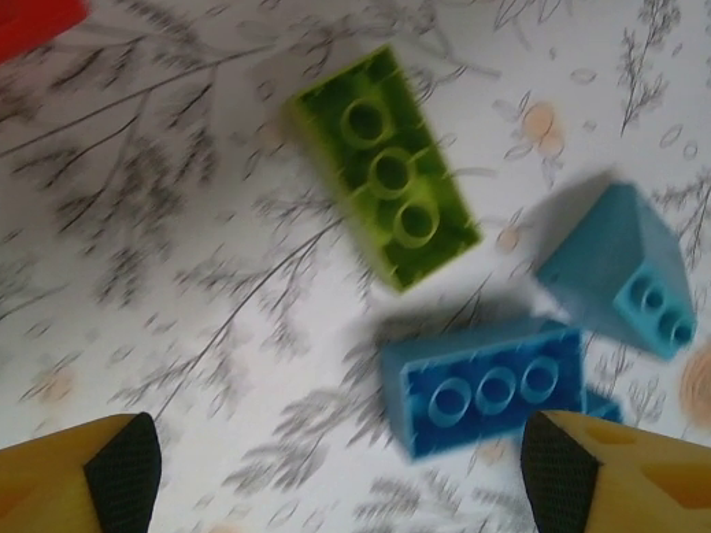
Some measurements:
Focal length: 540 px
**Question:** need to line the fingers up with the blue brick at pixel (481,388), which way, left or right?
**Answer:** right

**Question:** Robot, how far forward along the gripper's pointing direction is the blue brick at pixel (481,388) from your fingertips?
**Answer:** 6.0 centimeters

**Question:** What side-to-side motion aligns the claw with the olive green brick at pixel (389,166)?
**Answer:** 1.4 centimeters to the right

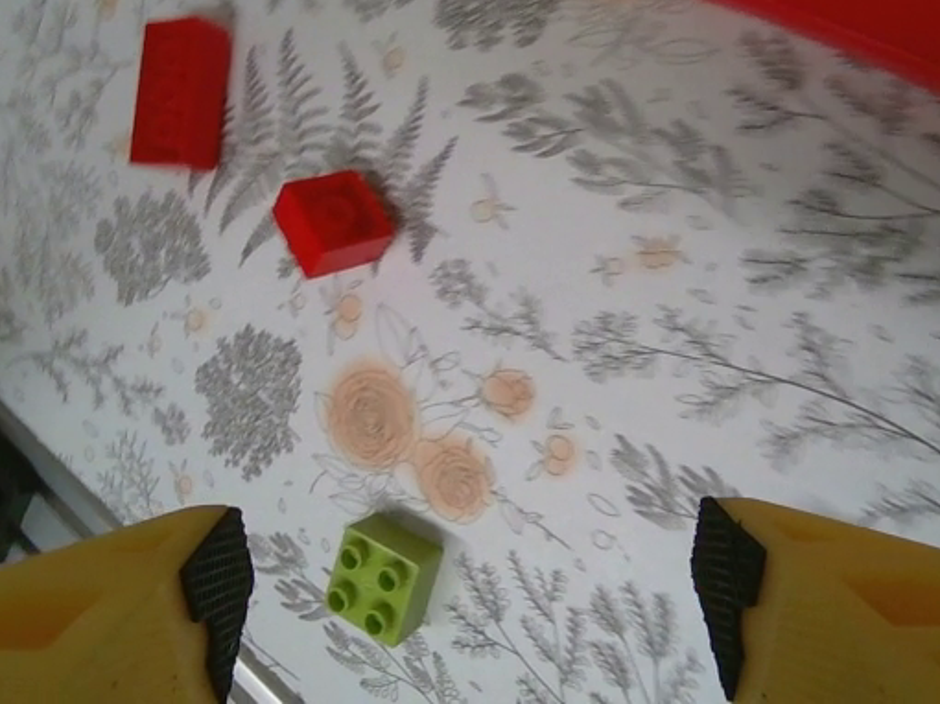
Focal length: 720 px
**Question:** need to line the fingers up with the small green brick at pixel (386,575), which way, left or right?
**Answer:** left

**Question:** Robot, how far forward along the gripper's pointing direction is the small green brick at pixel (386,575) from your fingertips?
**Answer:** 10.9 centimeters

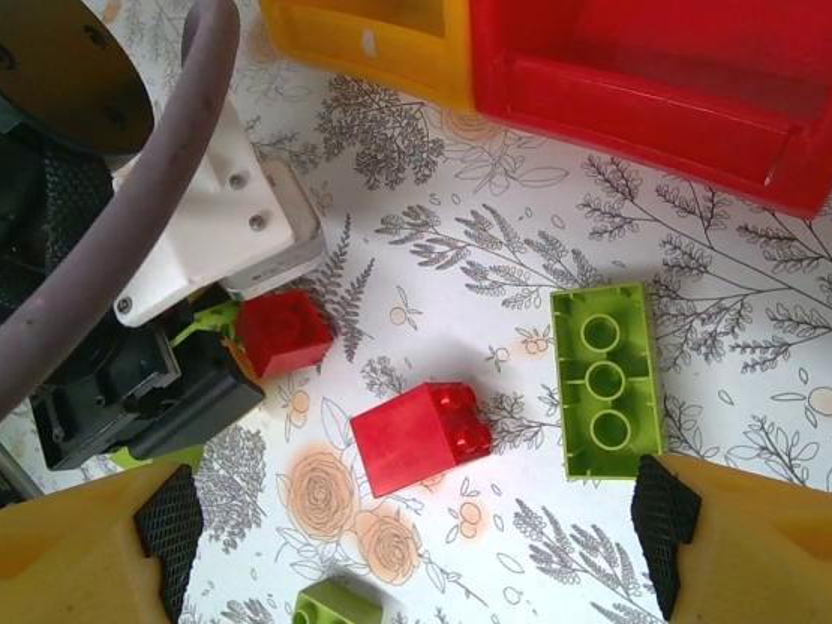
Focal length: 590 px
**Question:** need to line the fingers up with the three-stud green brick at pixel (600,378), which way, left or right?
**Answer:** right

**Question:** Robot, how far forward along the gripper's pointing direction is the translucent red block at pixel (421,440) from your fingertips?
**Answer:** 9.7 centimeters

